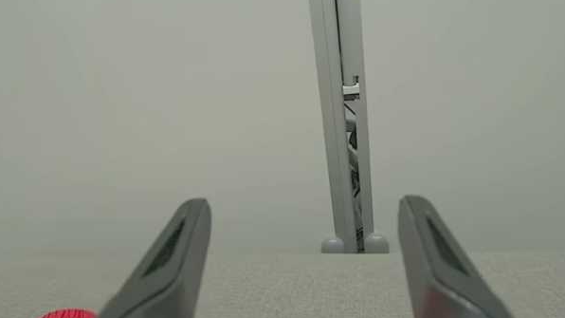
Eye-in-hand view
The camera's distance to point <296, 100> is greater than its distance to point <422, 249> by 24.5 in.
Along the camera's viewing axis, point <356, 244> is 30.9 in out.
Measured point to point, point <305, 87> and point <356, 244> are 11.0 in apart.
The distance between the camera and point <305, 87> comes out to 27.6 in.
